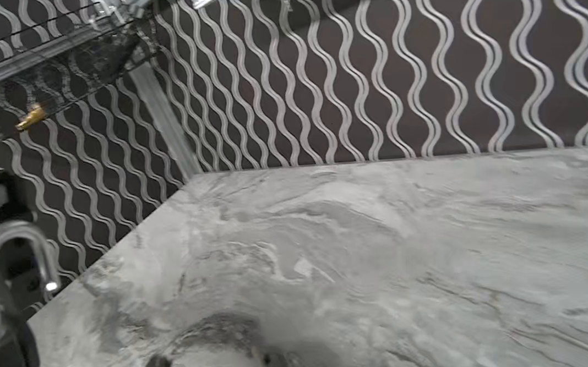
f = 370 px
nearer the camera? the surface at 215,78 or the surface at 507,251 The surface at 507,251
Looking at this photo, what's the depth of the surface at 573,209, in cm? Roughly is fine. 39 cm
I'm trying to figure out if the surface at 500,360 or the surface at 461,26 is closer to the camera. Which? The surface at 500,360
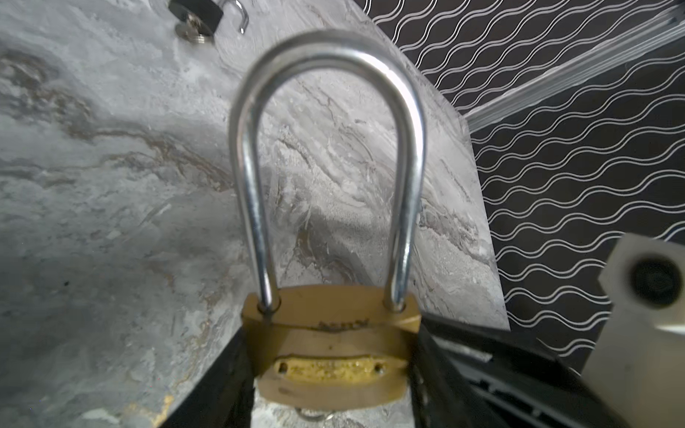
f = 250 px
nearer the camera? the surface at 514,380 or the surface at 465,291 The surface at 514,380
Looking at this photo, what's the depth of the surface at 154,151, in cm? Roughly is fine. 15 cm
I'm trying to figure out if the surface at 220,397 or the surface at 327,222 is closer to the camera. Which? The surface at 220,397
